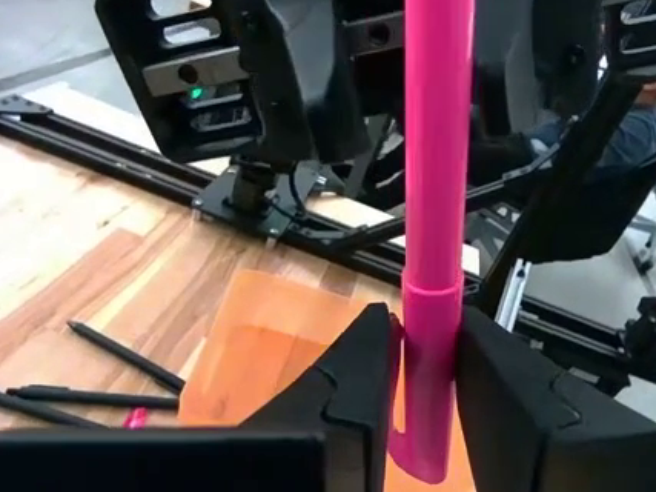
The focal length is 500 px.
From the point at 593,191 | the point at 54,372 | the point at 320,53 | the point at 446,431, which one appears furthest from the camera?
the point at 593,191

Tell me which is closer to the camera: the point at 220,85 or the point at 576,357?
the point at 220,85

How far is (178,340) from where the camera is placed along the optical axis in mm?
526

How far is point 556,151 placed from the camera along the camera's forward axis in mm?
563

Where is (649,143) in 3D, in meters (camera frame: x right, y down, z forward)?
(1.214, -0.388, 1.747)

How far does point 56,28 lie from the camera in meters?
3.436

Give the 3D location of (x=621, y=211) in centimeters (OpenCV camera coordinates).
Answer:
(117.8, -13.9, 187.2)

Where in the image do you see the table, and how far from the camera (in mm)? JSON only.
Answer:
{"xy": [59, 248], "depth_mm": 586}

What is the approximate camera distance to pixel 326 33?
0.133 metres

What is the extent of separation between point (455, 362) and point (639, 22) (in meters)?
0.107

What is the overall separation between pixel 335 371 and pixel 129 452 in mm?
40

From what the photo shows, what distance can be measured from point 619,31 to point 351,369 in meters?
0.124

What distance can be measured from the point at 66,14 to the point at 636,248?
4.434 metres

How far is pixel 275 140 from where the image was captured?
0.148m

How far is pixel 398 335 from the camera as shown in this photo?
0.314 feet

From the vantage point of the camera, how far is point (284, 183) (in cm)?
73.7

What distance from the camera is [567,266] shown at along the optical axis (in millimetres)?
2926

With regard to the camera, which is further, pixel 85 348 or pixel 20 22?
pixel 20 22
